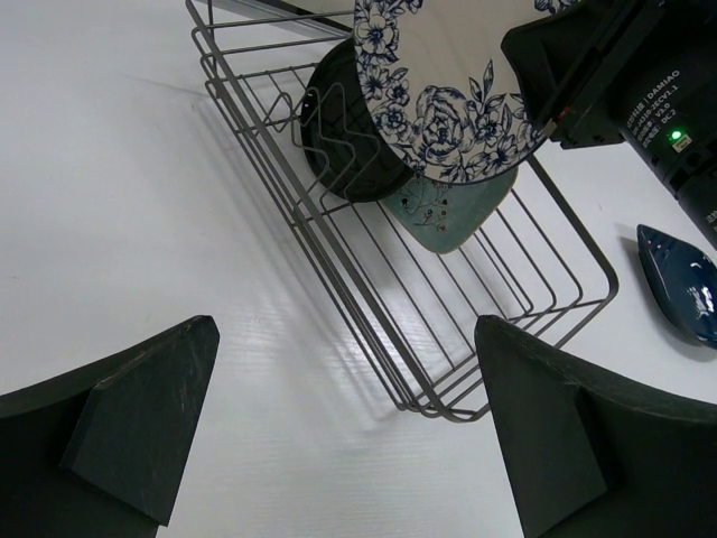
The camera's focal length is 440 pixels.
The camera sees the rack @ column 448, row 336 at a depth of 17.5 inches.
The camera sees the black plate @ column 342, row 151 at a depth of 16.7 inches.
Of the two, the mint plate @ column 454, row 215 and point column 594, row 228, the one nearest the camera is the mint plate @ column 454, row 215.
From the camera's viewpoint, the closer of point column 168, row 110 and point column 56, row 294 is point column 56, row 294.
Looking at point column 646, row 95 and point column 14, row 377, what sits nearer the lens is point column 646, row 95.
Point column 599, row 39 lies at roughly 7.9 inches from the camera.
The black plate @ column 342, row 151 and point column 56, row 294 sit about 10.5 inches from each other.
